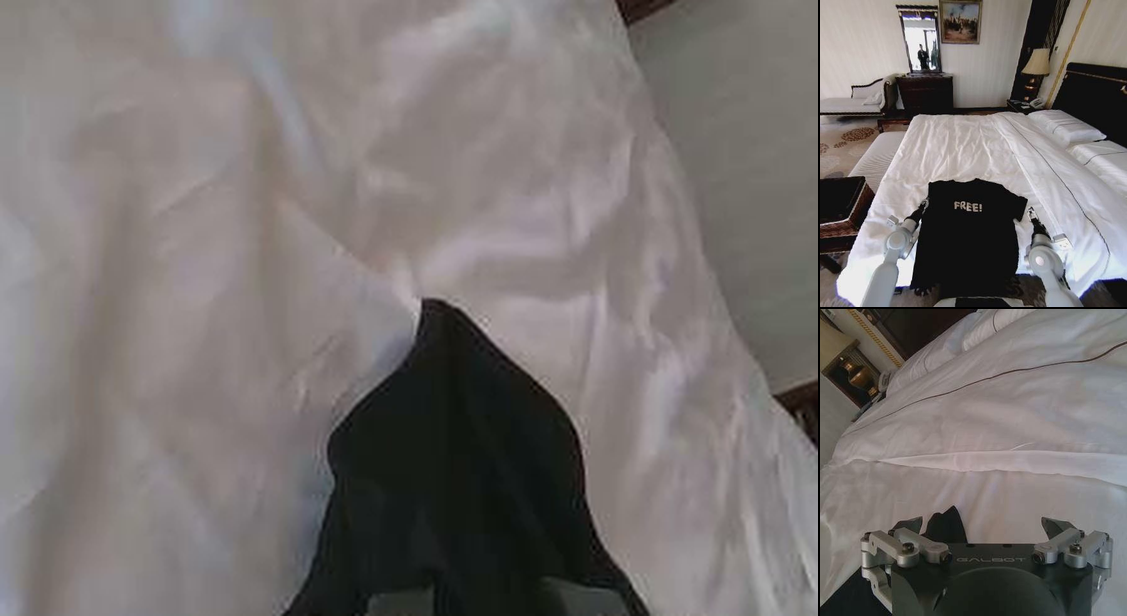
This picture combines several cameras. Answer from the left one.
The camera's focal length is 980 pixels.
Which is nearest the camera out of the spot at 672,282 and the sleeve at 447,438? -> the sleeve at 447,438
please estimate depth for the spot at 668,296 -> 37.7 inches
Give me the depth of the spot at 514,452. -> 13.8 inches
